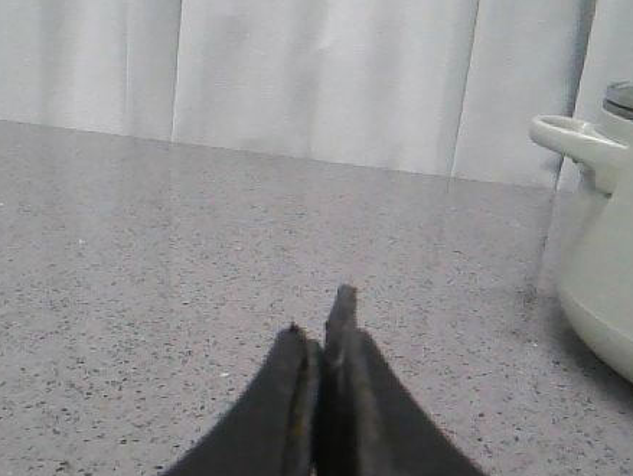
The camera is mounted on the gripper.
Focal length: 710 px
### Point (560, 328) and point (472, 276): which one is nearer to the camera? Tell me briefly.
Depth-wise, of point (560, 328) and point (472, 276), the nearer is point (560, 328).

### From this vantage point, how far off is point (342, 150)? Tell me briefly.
The picture puts point (342, 150) at a depth of 31.0in.

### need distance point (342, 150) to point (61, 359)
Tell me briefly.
Measured point to point, point (342, 150) and point (61, 359) are 19.8in apart.

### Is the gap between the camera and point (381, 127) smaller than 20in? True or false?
false

